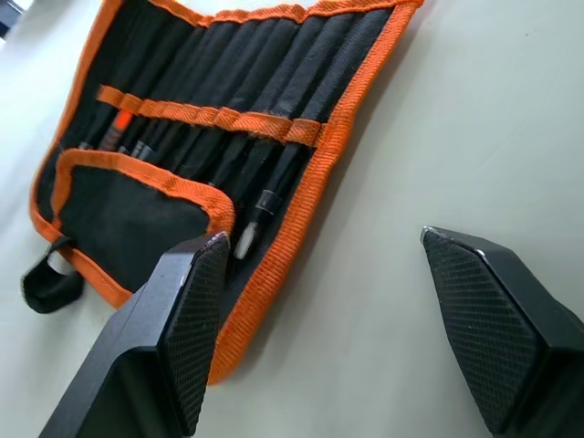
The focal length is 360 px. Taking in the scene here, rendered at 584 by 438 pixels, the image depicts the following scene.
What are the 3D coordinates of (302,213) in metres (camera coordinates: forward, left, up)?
(0.118, -0.003, 0.001)

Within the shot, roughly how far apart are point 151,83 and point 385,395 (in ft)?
0.643

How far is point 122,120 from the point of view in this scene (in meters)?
0.202

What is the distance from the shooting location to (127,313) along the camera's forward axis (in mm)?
64

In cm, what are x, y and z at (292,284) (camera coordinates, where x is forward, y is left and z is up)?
(11.7, 0.0, -2.2)

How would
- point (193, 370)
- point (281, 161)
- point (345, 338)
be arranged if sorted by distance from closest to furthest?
point (193, 370), point (345, 338), point (281, 161)

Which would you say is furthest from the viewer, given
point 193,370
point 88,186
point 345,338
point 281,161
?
point 88,186

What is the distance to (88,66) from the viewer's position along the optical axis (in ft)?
0.720

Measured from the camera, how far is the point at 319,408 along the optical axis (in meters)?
0.098

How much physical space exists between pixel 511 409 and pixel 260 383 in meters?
0.068

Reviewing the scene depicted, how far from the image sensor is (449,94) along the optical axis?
0.116 meters

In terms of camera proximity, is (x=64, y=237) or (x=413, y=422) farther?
(x=64, y=237)

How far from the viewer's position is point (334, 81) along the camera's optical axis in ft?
0.442

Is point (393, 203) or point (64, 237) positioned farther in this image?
point (64, 237)

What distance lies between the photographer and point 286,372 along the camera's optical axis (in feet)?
0.349

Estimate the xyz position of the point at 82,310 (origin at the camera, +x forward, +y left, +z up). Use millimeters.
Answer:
(179, 105, -47)

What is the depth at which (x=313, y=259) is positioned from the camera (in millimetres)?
116

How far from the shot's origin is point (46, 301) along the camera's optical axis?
18.1 centimetres

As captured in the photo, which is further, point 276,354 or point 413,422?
point 276,354

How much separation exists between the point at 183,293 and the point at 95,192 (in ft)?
0.510

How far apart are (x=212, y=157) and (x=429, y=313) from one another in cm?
11.0

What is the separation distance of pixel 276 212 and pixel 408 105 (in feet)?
0.190

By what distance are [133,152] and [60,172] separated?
5.2 cm
